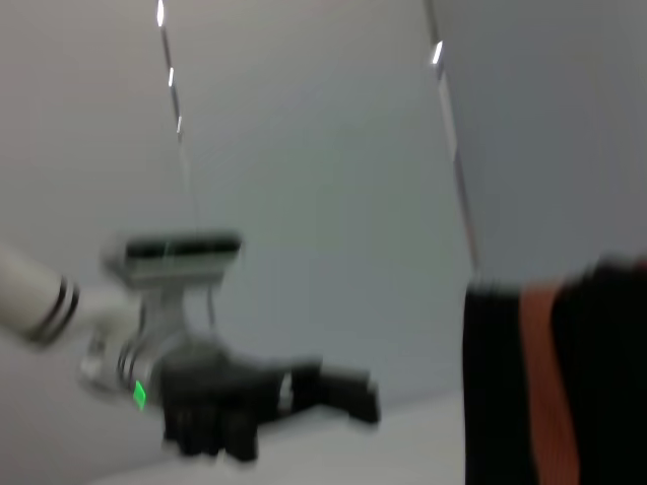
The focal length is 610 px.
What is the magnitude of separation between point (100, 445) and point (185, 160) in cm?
38.1

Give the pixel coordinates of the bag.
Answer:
(597, 385)

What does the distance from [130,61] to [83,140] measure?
12.3cm

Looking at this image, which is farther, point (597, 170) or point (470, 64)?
point (470, 64)

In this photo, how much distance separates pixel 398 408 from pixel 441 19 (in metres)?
0.582

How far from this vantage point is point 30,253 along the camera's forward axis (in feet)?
2.535

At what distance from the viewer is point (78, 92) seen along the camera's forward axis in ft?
2.637

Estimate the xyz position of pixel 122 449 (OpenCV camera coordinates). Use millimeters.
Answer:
(-253, 262, 784)

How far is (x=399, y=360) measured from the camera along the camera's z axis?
90.9 centimetres

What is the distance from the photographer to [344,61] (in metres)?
0.911

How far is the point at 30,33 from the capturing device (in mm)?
794

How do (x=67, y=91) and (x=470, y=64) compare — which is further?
(x=470, y=64)

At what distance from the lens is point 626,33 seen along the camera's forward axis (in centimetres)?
63.9

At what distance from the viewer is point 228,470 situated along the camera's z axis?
0.724 m

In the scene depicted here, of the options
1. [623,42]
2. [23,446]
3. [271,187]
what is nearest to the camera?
[623,42]

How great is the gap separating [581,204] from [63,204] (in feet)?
2.091

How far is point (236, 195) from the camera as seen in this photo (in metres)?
0.851

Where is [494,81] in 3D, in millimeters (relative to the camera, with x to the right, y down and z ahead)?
(234, -221, 848)
